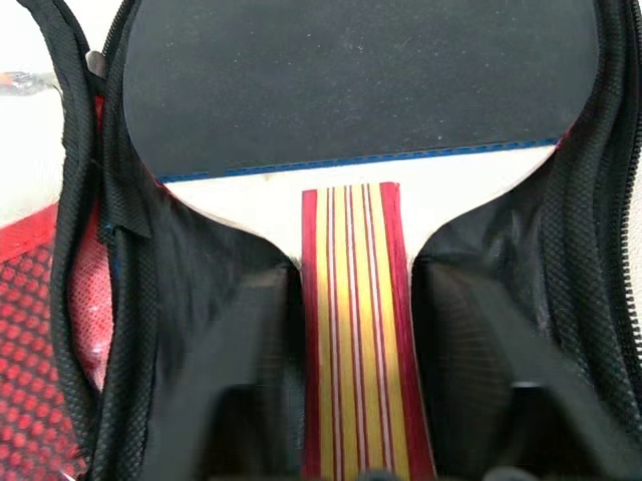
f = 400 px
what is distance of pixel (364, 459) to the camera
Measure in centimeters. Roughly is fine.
The depth is 7 cm.
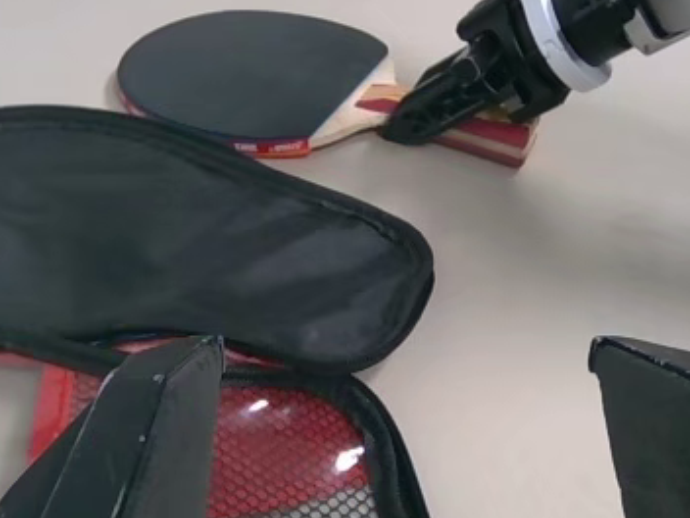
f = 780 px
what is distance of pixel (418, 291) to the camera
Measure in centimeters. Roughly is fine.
The depth is 32 cm.
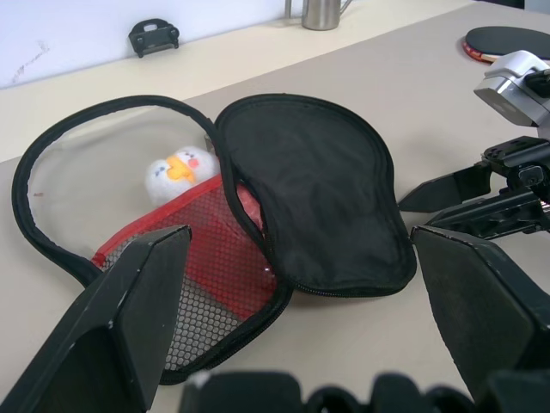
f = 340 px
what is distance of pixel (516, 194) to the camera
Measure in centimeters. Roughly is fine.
The depth is 21 cm.
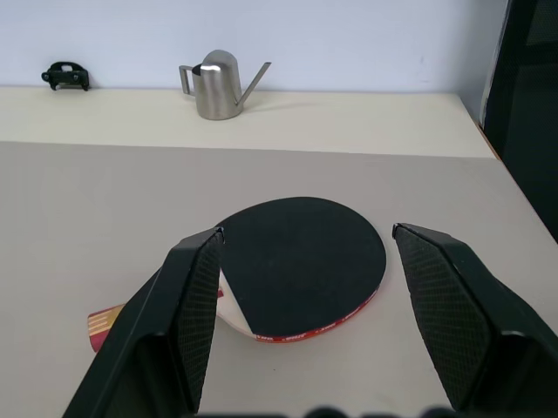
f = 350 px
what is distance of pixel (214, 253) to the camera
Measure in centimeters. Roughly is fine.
The depth is 9 cm.
